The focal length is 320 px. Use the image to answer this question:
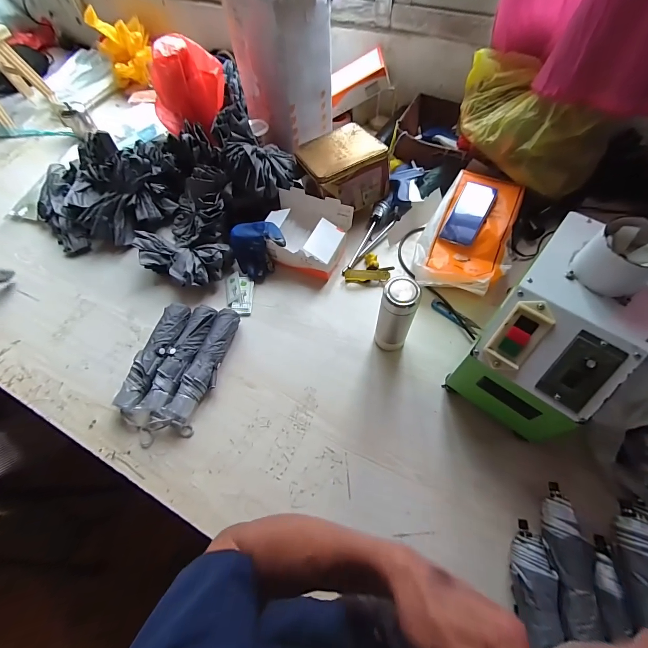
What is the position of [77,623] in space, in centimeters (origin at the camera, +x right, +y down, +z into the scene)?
(-109.6, 132.8, 143.4)

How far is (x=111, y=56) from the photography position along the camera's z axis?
1142 mm

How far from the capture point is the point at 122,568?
4.979 ft

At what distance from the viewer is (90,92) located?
1.110 m

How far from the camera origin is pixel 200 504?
57.4 centimetres

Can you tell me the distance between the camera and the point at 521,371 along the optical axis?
0.464m

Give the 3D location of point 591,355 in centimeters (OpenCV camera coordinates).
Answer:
(34.9, 4.2, 42.3)

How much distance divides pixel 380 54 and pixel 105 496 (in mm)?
2043

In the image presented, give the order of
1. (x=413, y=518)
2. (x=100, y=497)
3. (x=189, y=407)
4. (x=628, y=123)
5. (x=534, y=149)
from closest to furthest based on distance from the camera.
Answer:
(x=413, y=518), (x=189, y=407), (x=534, y=149), (x=628, y=123), (x=100, y=497)

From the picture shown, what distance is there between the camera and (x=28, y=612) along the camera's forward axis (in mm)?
1387

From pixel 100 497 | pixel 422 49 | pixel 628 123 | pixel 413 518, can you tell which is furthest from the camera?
pixel 100 497

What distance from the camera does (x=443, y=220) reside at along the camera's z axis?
0.765m

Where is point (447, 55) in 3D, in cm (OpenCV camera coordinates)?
(34.0, -74.2, 89.2)

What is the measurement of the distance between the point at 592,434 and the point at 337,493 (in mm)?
428

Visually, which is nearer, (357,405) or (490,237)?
(357,405)

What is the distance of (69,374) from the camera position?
0.722m

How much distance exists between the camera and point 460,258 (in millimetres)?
730

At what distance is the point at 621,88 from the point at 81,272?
1.225m

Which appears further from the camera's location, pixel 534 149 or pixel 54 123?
pixel 54 123

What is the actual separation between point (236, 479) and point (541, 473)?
1.715 feet

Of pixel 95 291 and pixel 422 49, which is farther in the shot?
pixel 422 49

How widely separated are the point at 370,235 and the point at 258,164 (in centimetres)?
32.1

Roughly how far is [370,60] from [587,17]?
0.501 meters
